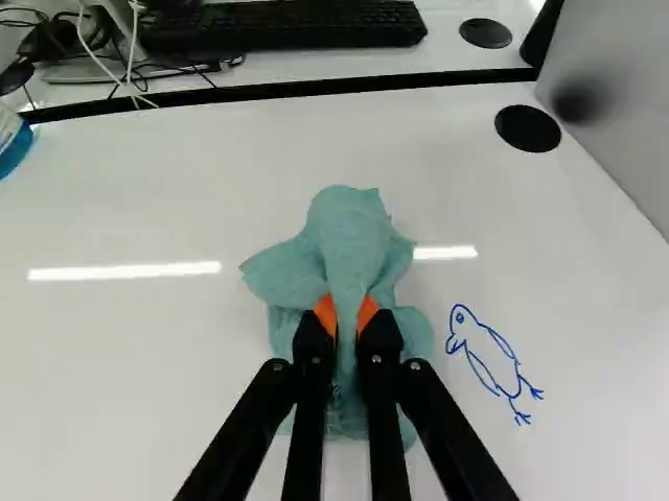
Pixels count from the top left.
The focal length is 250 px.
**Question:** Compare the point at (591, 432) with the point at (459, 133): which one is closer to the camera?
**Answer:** The point at (591, 432)

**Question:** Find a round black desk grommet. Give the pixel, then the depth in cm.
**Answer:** (528, 127), 34 cm

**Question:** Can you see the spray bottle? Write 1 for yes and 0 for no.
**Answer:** 0

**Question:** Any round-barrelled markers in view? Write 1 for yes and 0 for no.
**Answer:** 0

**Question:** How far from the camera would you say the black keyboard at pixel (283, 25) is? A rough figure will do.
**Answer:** 38 cm

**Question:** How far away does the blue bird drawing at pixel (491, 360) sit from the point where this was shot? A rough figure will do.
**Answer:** 23 cm

